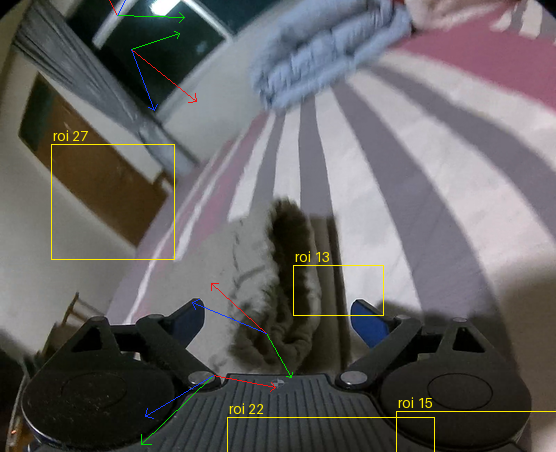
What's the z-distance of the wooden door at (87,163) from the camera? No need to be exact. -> 65 inches
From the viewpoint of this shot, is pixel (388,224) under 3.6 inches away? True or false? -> False
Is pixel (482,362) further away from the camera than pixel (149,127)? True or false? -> False
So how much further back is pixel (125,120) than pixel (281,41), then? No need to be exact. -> 33 inches
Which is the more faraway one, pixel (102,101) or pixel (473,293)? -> Pixel (102,101)
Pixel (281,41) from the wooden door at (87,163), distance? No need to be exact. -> 78 inches
